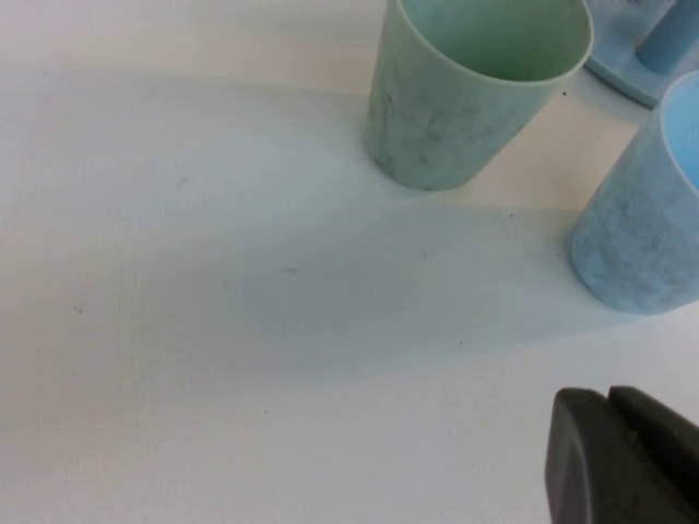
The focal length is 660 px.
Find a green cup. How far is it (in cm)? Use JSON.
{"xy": [470, 88], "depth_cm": 23.8}
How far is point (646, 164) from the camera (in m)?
0.246
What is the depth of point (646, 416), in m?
0.098
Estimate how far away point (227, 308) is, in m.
0.269
